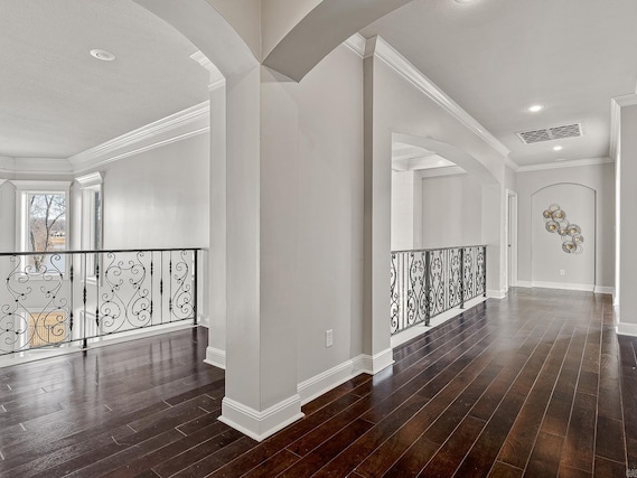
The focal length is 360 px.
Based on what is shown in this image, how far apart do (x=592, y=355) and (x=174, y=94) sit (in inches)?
204

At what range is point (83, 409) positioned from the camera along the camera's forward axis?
240 cm

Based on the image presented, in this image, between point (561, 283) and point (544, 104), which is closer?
point (544, 104)

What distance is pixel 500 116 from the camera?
200 inches

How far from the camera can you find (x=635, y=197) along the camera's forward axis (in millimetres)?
4377

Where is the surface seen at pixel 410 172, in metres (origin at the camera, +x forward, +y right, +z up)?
(8.26, 2.08, 1.50)

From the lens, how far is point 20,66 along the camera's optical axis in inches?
134

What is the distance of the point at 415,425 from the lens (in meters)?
2.20

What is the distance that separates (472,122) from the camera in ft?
16.9

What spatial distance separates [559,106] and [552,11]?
2406 millimetres

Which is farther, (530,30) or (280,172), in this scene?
(530,30)

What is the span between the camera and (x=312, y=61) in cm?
219

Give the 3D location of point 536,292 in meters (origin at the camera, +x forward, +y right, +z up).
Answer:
(7.39, 4.41, -1.09)

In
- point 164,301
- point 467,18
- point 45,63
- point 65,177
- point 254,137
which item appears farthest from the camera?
point 65,177

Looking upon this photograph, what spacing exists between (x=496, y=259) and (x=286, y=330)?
578cm

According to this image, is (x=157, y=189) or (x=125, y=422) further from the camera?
(x=157, y=189)

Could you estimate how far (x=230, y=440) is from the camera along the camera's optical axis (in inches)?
79.7

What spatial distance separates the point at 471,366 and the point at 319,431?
1.75 m

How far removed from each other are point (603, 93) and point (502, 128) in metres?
1.41

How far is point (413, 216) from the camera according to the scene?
835cm

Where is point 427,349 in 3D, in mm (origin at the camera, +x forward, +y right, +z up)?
(3700, 1103, -1129)

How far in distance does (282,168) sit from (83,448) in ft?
6.30

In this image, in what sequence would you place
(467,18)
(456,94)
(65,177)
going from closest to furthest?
(467,18)
(456,94)
(65,177)
